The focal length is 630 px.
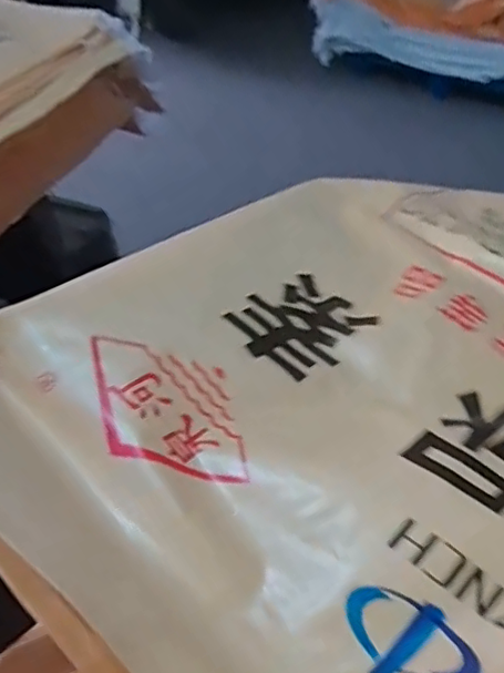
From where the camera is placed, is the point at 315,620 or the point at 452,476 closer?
the point at 315,620

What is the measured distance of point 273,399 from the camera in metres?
0.58

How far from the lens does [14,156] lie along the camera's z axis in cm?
106.2

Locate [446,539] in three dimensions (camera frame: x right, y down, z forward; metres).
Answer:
(0.148, 0.154, 0.440)

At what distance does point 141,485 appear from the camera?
1.665 ft

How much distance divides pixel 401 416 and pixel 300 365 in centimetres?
11.6

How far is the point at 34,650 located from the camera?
0.68m

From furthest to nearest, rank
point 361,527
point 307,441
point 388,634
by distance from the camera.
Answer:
point 307,441, point 361,527, point 388,634

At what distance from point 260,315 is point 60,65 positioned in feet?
2.36

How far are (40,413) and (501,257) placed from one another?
0.48 m

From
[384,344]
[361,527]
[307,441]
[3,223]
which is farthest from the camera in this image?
[3,223]

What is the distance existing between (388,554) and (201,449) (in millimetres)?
188

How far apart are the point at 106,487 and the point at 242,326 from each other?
0.21 m

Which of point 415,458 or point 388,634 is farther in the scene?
point 415,458

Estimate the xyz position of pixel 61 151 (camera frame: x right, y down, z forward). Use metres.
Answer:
(-0.268, -0.253, 1.110)

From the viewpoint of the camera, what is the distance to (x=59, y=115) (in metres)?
1.14

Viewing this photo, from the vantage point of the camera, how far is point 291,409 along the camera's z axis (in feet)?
1.88

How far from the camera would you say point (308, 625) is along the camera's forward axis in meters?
0.42

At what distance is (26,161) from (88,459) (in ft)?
2.16

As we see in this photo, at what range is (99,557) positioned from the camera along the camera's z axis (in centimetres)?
42.9

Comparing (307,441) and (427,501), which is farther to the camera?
(307,441)

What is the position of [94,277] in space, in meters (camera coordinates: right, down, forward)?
(-0.146, -0.045, 0.689)

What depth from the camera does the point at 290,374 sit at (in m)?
0.61
